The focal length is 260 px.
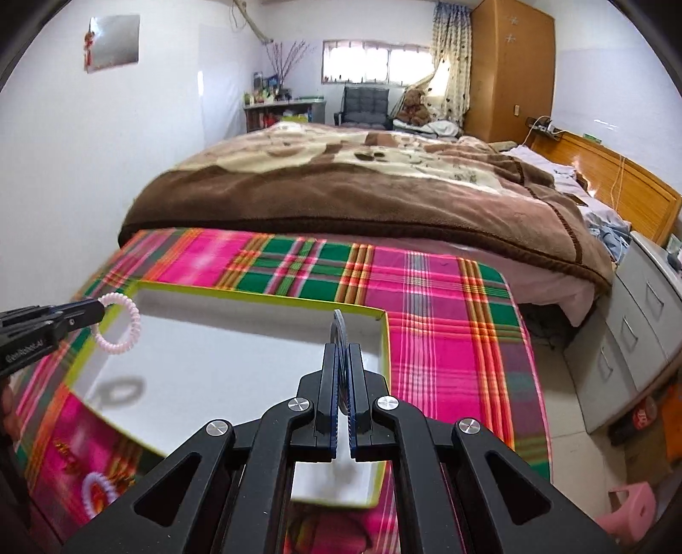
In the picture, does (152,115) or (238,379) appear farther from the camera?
(152,115)

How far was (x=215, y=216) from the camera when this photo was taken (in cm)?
63.7

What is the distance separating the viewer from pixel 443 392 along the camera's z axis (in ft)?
0.62

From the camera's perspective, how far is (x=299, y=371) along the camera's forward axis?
0.667 feet

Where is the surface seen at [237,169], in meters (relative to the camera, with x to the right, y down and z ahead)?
(-0.325, -0.374, 0.739)

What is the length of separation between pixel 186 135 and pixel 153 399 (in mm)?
2039

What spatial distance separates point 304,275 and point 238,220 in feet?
1.43

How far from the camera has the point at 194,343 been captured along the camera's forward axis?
0.22 metres

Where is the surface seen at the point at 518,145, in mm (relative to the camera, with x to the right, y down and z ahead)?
(1412, -1111, 1488)

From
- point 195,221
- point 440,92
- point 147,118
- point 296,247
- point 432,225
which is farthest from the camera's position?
point 440,92

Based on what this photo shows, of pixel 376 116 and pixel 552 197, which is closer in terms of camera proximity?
pixel 552 197

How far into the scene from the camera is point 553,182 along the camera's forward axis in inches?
34.01

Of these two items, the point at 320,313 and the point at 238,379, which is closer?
the point at 238,379

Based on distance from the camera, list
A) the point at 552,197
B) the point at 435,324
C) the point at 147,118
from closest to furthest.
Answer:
1. the point at 435,324
2. the point at 552,197
3. the point at 147,118

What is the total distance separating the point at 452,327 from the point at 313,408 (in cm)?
20.4

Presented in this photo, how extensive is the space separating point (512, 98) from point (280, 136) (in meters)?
1.77

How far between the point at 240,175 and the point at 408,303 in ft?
2.22

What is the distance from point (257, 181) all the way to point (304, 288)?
534mm

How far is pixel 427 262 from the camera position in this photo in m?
0.32

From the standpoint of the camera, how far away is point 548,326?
0.84 meters

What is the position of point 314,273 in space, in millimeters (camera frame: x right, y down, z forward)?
(-28, -14, 300)

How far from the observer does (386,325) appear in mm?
202

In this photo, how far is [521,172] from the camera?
908 millimetres
